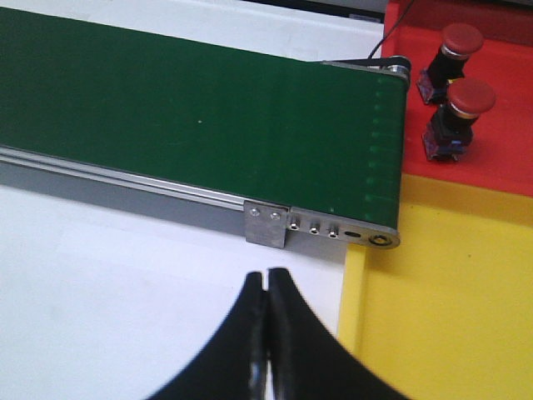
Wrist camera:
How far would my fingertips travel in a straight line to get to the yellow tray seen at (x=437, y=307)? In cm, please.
25.6
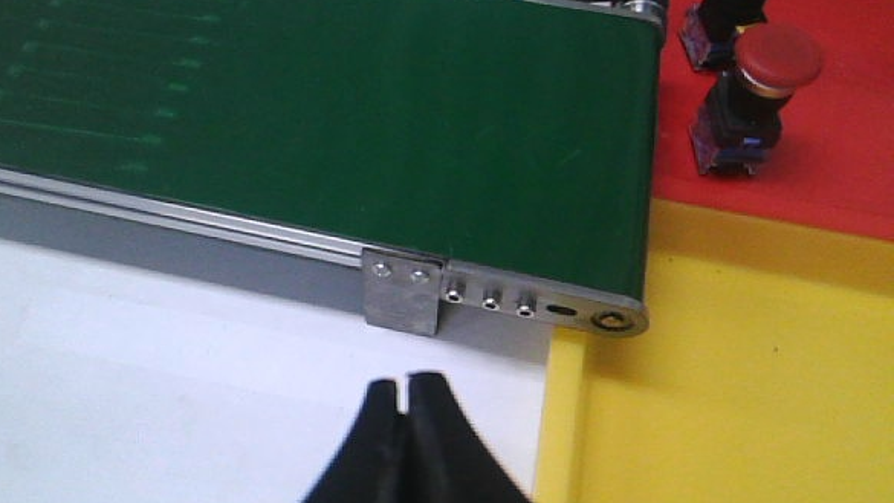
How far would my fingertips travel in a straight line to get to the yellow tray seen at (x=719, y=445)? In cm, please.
25.7
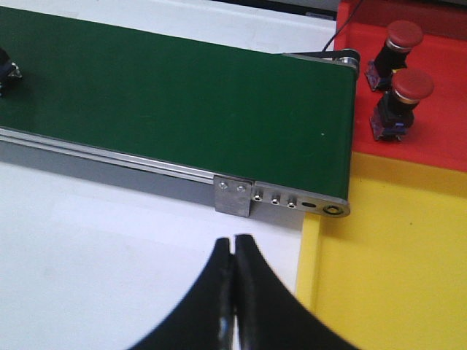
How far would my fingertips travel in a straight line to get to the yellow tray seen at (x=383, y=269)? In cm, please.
25.6
